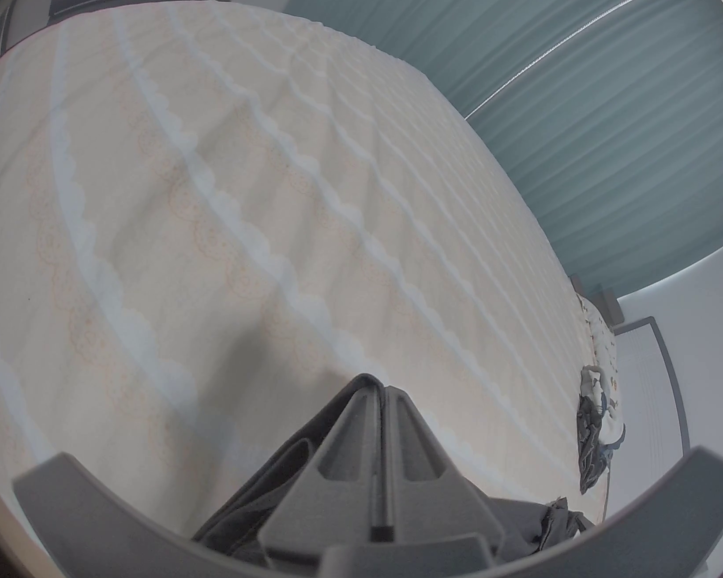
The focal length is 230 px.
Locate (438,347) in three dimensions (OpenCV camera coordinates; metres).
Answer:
(0.064, 0.050, 0.184)

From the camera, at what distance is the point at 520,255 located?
1.456 feet

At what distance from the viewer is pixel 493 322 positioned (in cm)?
25.6

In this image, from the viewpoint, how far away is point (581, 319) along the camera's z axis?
82.3 cm

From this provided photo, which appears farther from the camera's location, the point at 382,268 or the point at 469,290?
the point at 469,290

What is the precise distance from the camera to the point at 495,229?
0.392 metres

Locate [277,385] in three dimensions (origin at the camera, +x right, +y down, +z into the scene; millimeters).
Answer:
(-42, 48, 108)

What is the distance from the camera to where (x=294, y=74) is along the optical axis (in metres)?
0.207

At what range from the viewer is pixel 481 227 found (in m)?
0.347

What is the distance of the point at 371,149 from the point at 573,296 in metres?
1.294

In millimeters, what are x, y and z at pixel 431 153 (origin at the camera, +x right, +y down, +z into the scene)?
(117, -232, 340)

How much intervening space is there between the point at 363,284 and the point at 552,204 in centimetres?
157.0

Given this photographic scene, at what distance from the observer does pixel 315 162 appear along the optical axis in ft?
0.568

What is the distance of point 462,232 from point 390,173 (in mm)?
131

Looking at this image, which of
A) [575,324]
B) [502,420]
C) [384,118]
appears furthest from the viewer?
[575,324]

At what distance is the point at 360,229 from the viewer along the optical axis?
0.177m

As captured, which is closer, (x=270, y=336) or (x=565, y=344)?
(x=270, y=336)

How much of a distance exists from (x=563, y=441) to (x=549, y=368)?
0.540 ft

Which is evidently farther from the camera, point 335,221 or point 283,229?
point 335,221

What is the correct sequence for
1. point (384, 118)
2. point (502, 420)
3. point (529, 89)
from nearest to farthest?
point (502, 420) < point (384, 118) < point (529, 89)

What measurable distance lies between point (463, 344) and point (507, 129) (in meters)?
1.420

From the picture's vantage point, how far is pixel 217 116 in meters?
0.132

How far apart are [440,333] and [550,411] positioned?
1.064 feet
